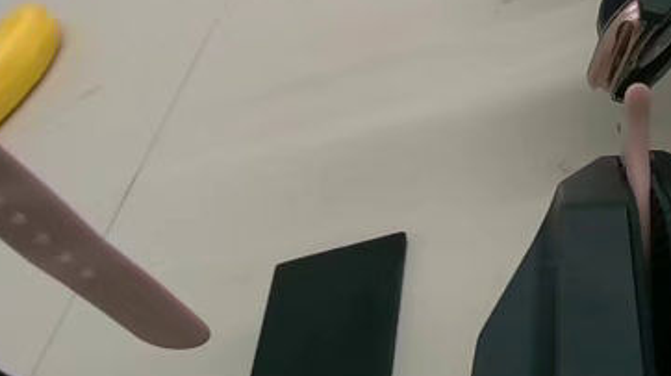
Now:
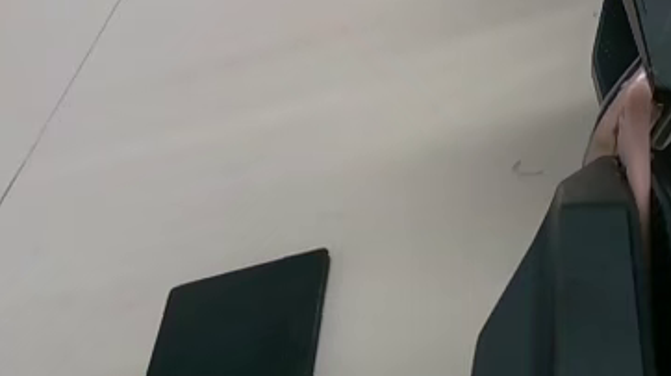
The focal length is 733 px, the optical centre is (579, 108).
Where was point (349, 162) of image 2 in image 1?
[420, 164]
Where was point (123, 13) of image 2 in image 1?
[215, 40]
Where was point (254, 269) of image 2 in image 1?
[344, 250]
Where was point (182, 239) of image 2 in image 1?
[281, 228]
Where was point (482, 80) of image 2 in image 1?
[532, 95]
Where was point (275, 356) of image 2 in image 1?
[365, 318]
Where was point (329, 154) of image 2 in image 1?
[402, 158]
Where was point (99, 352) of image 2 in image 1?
[217, 318]
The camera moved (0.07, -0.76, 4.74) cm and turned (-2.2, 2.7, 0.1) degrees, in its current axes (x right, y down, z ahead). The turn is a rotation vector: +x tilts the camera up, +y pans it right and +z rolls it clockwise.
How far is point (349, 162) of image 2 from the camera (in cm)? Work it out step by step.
In image 1: (420, 164)
Lens distortion: small
With the camera's turn undone = (420, 164) rotated by (2.2, -2.7, -0.1) degrees = (384, 137)
Disparity in x = 384 - 349 = 35 px
Pixels from centre = 384 - 579 = -195 px
Depth = (focal length * move right - pixels from centre * move ahead) / disparity = (733 * 0.07 - (-195) * 4.74) / 35 = (51.31 - (-924.3)) / 35 = 975.61 / 35 = 27.9 cm
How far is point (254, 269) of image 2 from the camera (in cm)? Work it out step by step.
In image 1: (344, 250)
Lens distortion: small
With the camera's turn undone = (344, 250) rotated by (2.2, -2.7, -0.1) degrees = (307, 224)
Disparity in x = 307 - 254 = 53 px
Pixels from centre = 307 - 579 = -272 px
Depth = (focal length * move right - pixels from centre * move ahead) / disparity = (733 * 0.07 - (-272) * 4.74) / 53 = (51.31 - (-1289.28)) / 53 = 1340.59 / 53 = 25.3 cm
